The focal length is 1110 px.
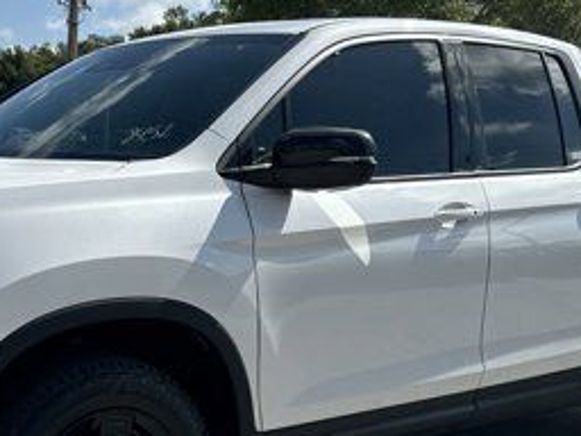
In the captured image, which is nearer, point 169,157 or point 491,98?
point 169,157

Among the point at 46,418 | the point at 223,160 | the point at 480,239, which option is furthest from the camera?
the point at 480,239

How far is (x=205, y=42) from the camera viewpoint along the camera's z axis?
13.3 ft

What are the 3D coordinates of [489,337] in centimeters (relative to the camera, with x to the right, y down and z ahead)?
(72, 44, 411)

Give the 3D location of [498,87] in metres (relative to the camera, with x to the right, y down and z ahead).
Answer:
(0.81, -0.51, 4.49)

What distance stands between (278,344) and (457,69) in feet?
4.89

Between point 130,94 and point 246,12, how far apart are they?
76.6 feet

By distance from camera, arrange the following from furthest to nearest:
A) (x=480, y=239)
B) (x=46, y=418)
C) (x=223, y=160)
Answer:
(x=480, y=239) > (x=223, y=160) > (x=46, y=418)

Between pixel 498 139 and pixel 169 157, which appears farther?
pixel 498 139

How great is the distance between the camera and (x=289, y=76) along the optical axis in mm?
3650

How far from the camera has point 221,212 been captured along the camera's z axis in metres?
3.27

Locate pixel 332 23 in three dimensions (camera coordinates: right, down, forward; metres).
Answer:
(0.14, -0.68, 3.98)

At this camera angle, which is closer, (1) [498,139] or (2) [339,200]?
(2) [339,200]

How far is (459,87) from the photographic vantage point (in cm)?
429

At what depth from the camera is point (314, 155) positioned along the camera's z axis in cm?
322

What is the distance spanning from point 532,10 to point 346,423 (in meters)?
24.8

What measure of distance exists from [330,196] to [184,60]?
31.4 inches

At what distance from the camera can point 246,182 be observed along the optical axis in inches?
132

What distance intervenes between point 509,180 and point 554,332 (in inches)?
25.0

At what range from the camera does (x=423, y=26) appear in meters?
4.26

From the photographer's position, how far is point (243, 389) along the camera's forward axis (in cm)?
329

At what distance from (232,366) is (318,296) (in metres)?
0.38

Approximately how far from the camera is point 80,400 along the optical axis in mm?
2889
